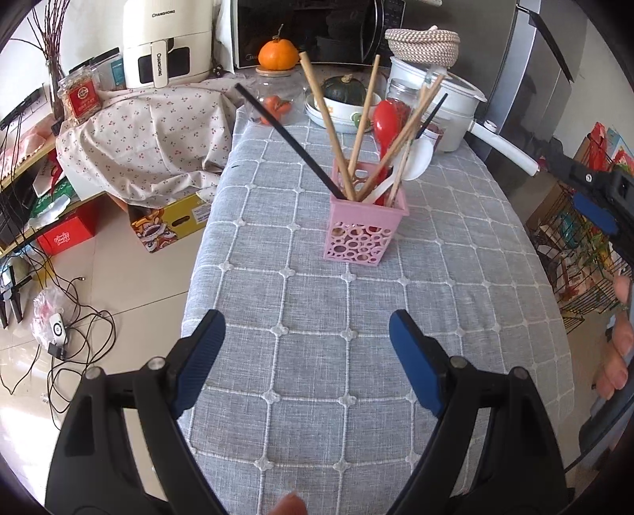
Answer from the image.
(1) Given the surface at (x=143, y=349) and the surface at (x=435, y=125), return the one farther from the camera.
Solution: the surface at (x=143, y=349)
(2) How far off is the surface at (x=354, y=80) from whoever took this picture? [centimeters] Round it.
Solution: 43 cm
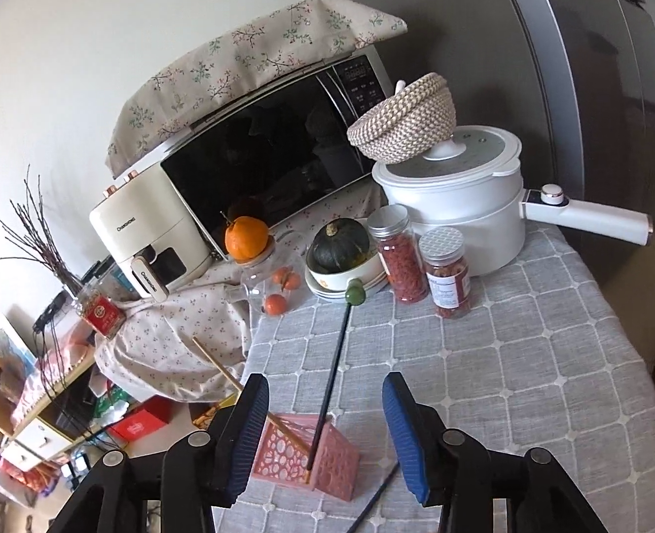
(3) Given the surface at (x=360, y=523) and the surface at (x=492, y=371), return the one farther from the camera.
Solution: the surface at (x=492, y=371)
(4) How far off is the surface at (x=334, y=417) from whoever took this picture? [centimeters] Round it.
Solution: 36 cm
